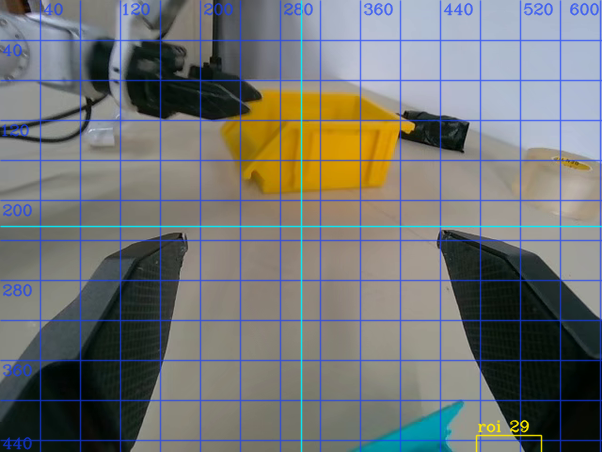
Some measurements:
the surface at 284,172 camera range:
396 millimetres.
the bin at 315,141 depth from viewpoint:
376 millimetres.
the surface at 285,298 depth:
278 millimetres.
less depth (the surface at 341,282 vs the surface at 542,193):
The surface at 341,282.
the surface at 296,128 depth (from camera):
355 millimetres.
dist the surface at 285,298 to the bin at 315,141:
173 millimetres.
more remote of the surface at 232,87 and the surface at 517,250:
The surface at 232,87.
